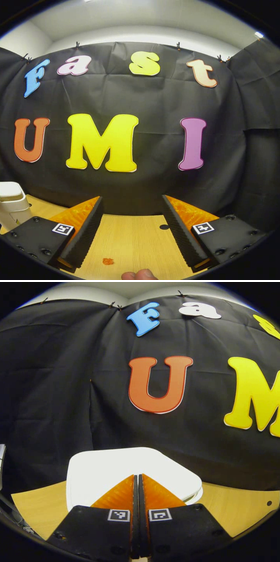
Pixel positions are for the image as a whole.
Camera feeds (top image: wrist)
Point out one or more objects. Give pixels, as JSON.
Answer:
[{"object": "wooden desktop", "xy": [136, 241]}, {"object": "garbage bin", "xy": [8, 204]}]

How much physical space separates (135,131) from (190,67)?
2.323 ft

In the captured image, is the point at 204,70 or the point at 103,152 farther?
the point at 204,70

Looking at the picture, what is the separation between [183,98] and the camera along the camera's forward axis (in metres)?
0.653

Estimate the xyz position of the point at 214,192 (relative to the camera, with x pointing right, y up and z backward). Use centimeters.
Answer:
(46.3, -35.7, -60.2)

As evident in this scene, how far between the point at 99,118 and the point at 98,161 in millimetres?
242

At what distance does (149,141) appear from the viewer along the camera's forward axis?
0.583 meters

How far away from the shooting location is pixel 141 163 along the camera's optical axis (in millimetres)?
574

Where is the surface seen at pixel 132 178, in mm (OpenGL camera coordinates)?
(-37, -208, -568)

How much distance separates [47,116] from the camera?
53.5cm

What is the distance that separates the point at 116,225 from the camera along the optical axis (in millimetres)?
503

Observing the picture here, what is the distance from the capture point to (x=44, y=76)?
0.545 m

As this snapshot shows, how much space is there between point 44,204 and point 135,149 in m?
0.745

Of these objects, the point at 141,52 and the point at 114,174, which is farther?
the point at 141,52

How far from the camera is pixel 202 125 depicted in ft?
2.024

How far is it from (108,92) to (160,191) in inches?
25.76

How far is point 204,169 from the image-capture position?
23.85 inches

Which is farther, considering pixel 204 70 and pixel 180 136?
pixel 204 70
